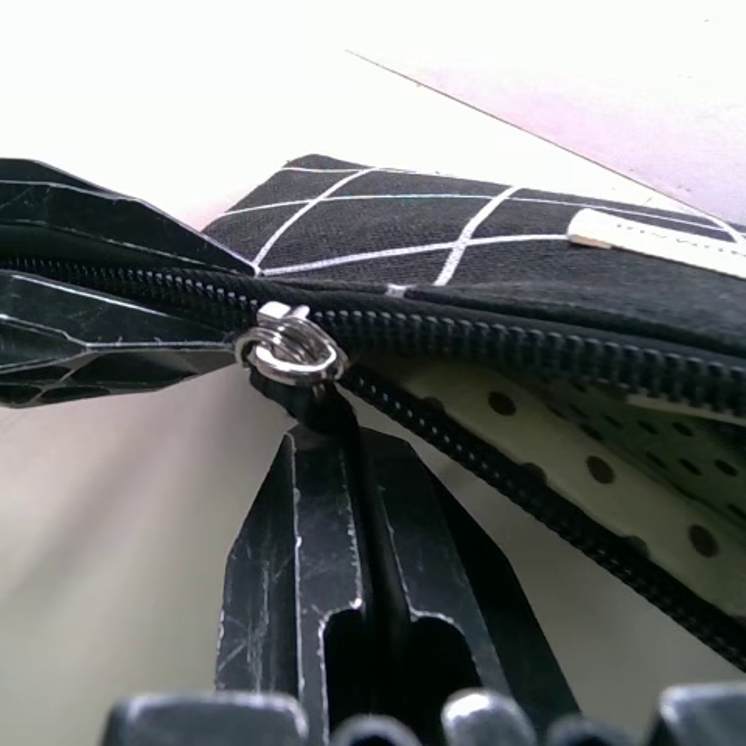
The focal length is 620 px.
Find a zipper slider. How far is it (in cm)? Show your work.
Location: (289, 350)
Endpoints: (257, 322), (333, 381)
Span in pixels = √((333 - 257)² + (381 - 322)²) = 96 px
True span ≈ 1.2 cm
Depth = focal length · true span / span in pixels = 620 · 1.2 / 96 = 7.8 cm
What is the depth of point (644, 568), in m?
0.08
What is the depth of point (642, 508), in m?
0.08
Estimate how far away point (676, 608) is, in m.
0.08
